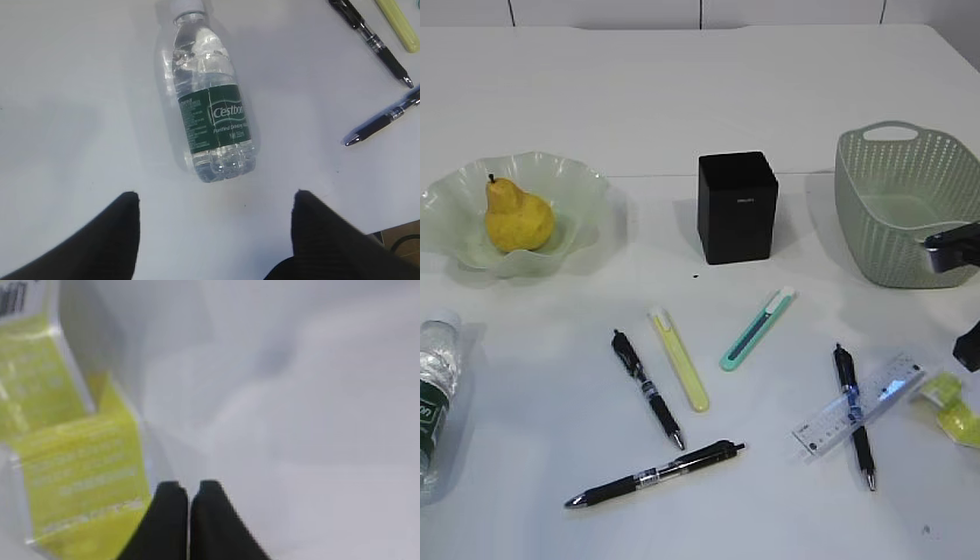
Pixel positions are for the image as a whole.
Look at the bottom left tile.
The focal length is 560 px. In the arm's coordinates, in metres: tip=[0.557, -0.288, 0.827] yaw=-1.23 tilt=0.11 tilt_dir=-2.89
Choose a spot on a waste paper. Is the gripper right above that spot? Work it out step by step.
Waste paper: at (16, 414)
Where the gripper would land: (183, 417)
Offset right in the image ≈ -0.033 m
Offset up in the image ≈ 0.021 m
Image right, in the arm's axes = (cos(yaw), sin(yaw)) = (cos(-1.23), sin(-1.23)) = (0.334, -0.942)
Image up, in the arm's axes = (-sin(yaw), cos(yaw)) = (0.942, 0.334)
Move = offset right × image right + offset up × image up = -0.033 × (0.334, -0.942) + 0.021 × (0.942, 0.334) = (0.009, 0.038) m
New position = tip + move = (0.557, -0.288) + (0.009, 0.038) = (0.566, -0.250) m
Length of the move = √(0.009² + 0.038²) = 0.039 m
Lined up (within 0.02 m)? 0.039 ≥ 0.02, so no
